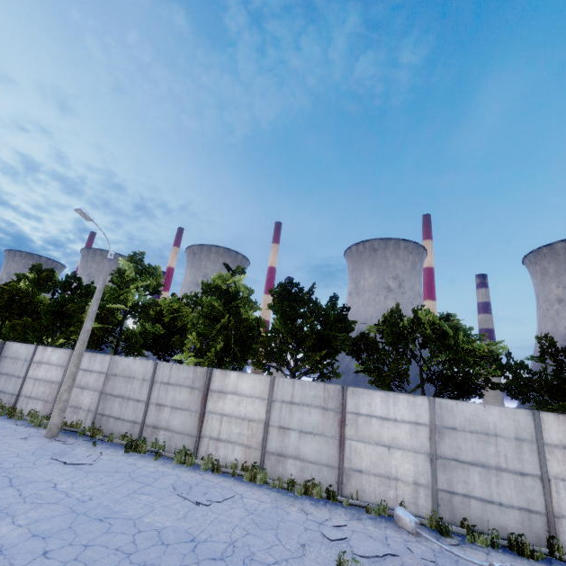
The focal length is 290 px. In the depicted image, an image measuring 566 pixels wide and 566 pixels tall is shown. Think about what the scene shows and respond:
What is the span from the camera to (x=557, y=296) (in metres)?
71.1

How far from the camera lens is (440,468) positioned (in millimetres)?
9591

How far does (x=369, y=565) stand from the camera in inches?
256

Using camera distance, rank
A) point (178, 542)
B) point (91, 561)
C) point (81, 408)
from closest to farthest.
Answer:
point (91, 561), point (178, 542), point (81, 408)

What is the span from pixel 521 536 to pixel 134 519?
33.9 feet

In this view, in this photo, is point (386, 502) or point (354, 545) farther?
point (386, 502)

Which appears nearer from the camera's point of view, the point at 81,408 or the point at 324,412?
the point at 324,412

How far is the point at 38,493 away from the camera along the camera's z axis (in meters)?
7.82

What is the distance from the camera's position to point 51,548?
577 centimetres

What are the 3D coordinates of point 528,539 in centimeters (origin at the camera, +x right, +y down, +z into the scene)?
(717, 752, 844)

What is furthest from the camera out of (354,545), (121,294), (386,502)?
(121,294)

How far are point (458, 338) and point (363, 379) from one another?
56.7 meters

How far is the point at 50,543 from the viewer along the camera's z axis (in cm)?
592

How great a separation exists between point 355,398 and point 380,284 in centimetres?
7206

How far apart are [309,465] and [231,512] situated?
361 centimetres

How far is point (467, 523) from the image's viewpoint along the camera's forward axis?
8953 mm

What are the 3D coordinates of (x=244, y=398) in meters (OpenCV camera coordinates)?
(-1.67, 4.98, 12.36)

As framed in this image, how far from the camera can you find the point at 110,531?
657 centimetres

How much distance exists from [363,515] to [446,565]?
2.59m

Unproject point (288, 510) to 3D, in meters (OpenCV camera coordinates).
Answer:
(0.16, 6.90, 8.71)

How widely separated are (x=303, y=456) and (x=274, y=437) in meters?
1.34

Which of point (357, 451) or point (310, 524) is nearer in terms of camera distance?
point (310, 524)

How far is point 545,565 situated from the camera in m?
7.51
